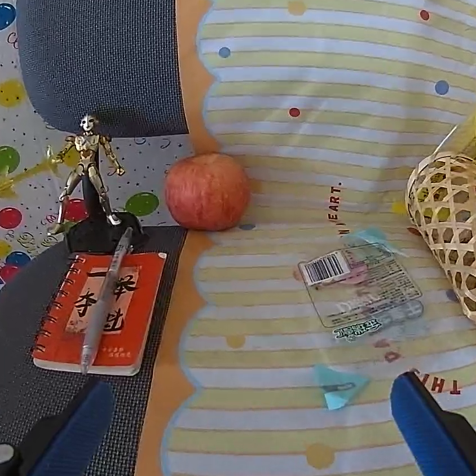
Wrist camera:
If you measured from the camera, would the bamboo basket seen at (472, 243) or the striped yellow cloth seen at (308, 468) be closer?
That would be the striped yellow cloth.
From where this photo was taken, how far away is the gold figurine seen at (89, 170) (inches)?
Close to 10.3 in.
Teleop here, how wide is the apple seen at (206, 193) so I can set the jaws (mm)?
I'd put it at 75 mm.
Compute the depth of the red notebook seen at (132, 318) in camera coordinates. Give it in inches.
It's roughly 8.5 in from the lens.
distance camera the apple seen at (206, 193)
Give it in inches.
The apple seen at (206, 193) sits about 10.9 in away.
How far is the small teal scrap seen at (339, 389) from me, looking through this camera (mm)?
The small teal scrap seen at (339, 389) sits about 187 mm away.
